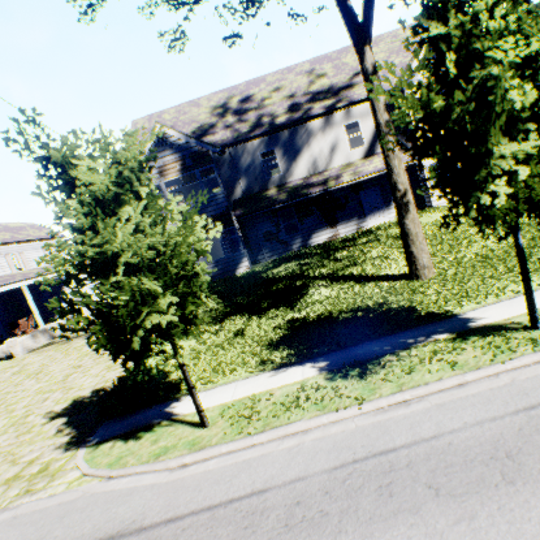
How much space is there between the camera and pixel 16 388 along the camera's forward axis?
56.1 feet

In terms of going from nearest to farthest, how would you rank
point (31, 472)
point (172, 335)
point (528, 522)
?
point (528, 522) < point (172, 335) < point (31, 472)

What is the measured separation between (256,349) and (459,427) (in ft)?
23.8

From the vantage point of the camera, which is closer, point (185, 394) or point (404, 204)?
point (185, 394)

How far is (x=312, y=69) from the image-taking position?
27.3 metres

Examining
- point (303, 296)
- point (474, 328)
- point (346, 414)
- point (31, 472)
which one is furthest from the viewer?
point (303, 296)

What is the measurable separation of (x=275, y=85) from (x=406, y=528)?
27.1 metres

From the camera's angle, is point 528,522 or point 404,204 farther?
point 404,204

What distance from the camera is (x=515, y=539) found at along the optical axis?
12.7 feet

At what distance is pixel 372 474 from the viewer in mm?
5582

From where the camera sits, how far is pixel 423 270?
13350 mm

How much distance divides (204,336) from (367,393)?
28.0 feet

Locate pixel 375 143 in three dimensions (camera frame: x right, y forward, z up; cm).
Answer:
(609, 2386, 714)

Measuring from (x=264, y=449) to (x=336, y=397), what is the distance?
173 centimetres

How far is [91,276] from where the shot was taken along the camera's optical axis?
7.41 metres

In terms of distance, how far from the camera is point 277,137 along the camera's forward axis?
24.2 m

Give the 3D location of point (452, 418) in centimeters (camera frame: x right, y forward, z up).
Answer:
(287, 621, -233)

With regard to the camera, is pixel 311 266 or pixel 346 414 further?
pixel 311 266

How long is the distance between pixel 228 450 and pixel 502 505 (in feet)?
15.4

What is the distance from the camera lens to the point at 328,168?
24229mm

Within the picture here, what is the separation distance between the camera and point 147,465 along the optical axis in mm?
7904

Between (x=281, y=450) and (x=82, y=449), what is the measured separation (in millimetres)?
5409

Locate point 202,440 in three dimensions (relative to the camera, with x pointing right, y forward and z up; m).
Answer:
(-1.31, 8.13, -3.38)
